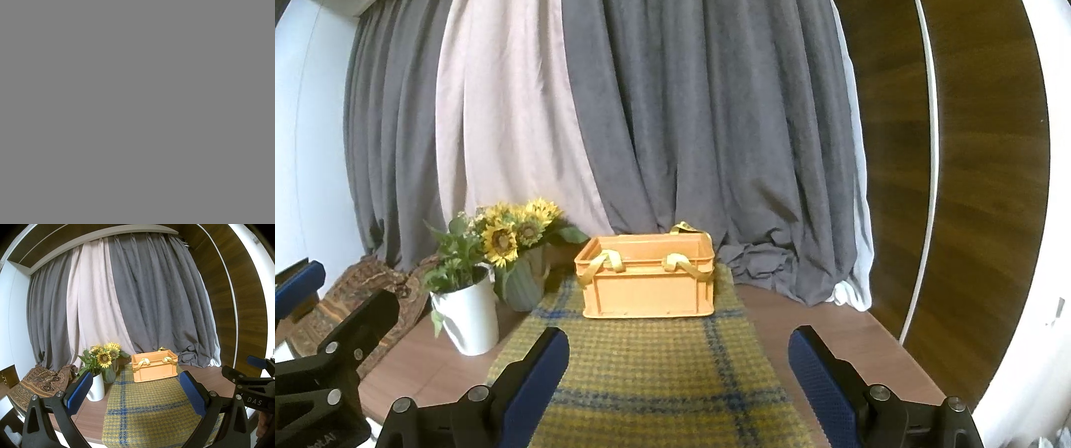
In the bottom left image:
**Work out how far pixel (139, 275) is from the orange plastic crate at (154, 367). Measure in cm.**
~65.5cm

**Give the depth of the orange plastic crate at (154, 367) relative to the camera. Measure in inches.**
The camera is 24.9in from the orange plastic crate at (154, 367).

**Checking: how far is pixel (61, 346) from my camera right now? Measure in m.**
It's roughly 0.755m from the lens.

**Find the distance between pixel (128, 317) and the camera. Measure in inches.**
Its depth is about 30.4in.

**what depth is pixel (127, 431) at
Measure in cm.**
It's 28.2cm away.

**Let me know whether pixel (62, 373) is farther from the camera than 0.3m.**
yes

